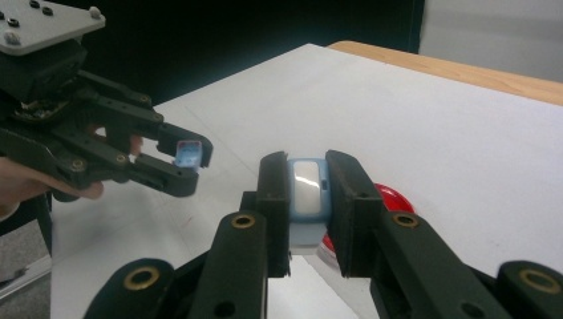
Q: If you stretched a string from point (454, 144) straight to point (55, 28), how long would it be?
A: about 32.9 centimeters
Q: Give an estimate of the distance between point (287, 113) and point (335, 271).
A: about 23.6 centimeters
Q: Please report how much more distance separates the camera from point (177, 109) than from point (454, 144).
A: about 17.0 centimeters
